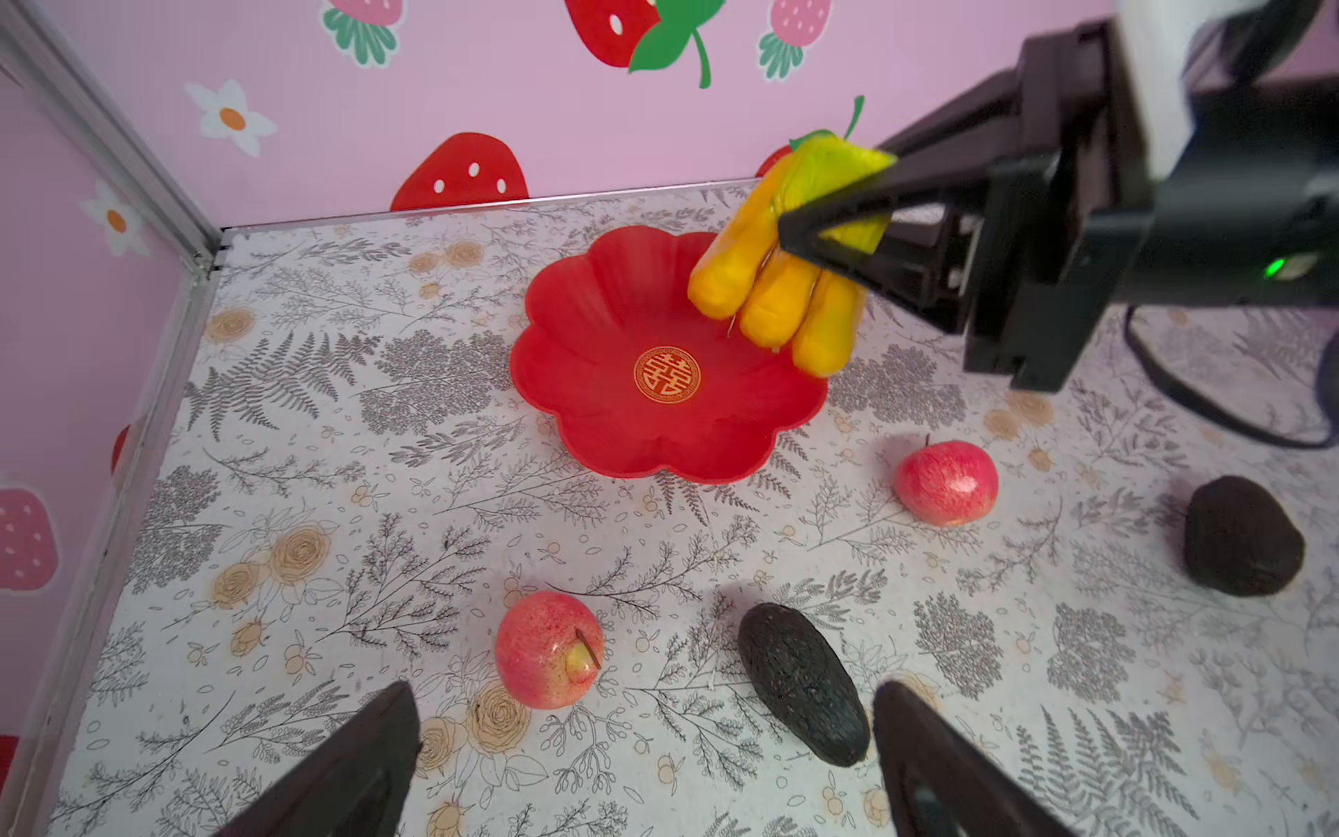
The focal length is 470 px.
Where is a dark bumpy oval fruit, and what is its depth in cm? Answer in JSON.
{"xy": [802, 681], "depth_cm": 26.2}
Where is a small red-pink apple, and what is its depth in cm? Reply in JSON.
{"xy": [551, 637], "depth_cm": 25.8}
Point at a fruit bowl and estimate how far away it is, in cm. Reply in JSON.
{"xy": [662, 393], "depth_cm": 41.1}
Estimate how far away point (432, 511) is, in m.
0.354
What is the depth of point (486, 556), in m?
0.340
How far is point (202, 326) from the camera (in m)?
0.429
